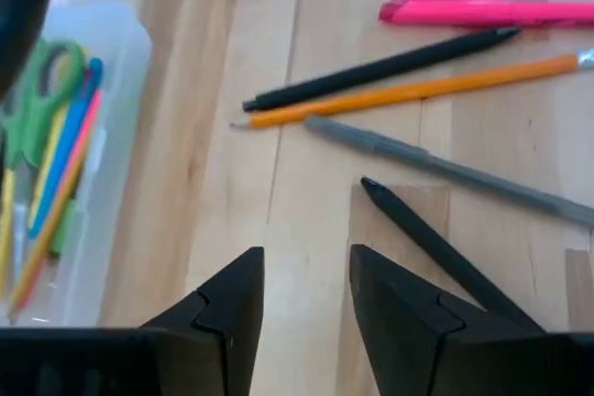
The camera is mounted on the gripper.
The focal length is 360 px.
Query: would 24 centimeters of forward travel leave the gripper short of the fat pink highlighter
True or false?
Result: false
Query: In the direction the fingers point, how far is the black pen seen at <470, 43> ahead of the jaws, in cm? Roughly is fine.
Result: roughly 10 centimeters
Query: gripper has to go left to reach the black pen seen at <470, 43>? True or false?
Result: false
